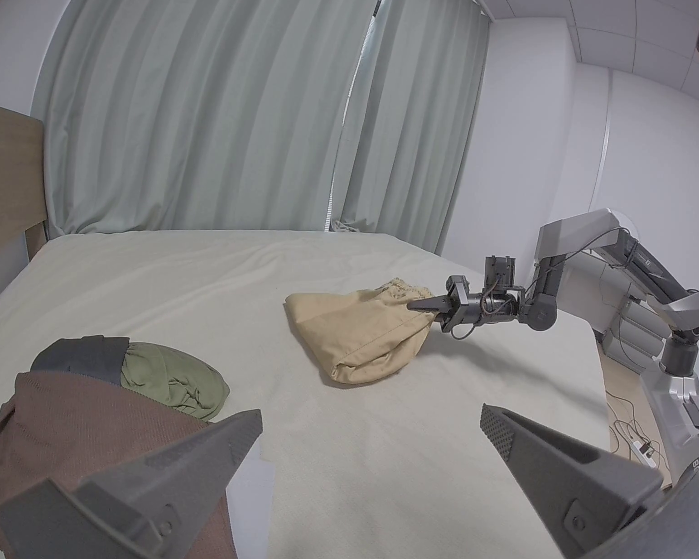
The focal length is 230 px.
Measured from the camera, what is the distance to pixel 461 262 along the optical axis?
2104mm

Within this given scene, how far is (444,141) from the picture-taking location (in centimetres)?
169.5

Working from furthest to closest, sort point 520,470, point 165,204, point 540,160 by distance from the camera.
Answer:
point 540,160
point 165,204
point 520,470

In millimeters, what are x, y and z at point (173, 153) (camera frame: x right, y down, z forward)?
(-745, -534, 797)

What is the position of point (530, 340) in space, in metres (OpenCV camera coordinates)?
(0.500, 0.164, 0.527)

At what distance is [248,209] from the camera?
1132 millimetres

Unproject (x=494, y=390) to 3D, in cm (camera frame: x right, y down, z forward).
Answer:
(25.1, 19.2, 33.8)

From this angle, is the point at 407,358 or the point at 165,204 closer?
the point at 407,358

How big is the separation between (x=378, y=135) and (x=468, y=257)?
1379mm

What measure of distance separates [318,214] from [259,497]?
1.370 metres

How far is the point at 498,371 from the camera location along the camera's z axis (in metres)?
0.390

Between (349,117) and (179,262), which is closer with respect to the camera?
(179,262)

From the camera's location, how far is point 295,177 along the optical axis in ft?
3.964

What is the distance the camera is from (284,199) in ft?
4.012

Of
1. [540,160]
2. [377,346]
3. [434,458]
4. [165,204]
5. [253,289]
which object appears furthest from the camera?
[540,160]

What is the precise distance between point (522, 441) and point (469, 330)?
1.726ft

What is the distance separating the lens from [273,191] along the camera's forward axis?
1170 millimetres

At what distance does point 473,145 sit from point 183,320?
247.5cm

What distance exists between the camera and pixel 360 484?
0.184 metres

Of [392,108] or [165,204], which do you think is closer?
[165,204]

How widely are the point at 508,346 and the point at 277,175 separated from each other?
122.3 centimetres

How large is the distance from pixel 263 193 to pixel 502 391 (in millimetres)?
1248

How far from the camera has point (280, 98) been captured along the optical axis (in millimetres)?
960
